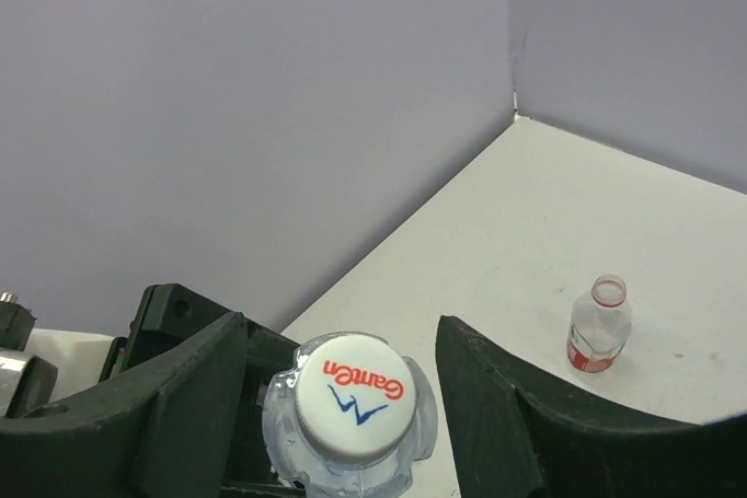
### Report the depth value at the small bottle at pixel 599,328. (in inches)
20.2 inches from the camera.

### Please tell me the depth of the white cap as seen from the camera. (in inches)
The camera is 4.9 inches from the white cap.

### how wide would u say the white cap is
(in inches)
Something like 1.2 inches.

